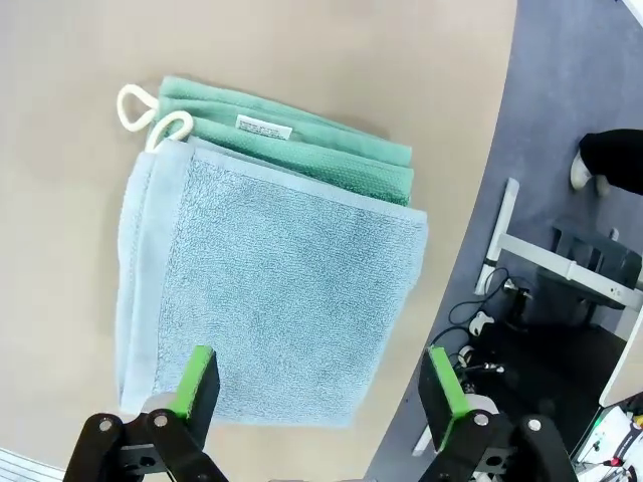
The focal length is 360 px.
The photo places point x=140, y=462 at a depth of 8 centimetres.
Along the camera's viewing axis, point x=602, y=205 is 156 centimetres out.
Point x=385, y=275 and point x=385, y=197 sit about 5 centimetres from each other.
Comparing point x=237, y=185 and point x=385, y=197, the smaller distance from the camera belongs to point x=237, y=185.
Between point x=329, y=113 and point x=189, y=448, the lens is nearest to point x=189, y=448.
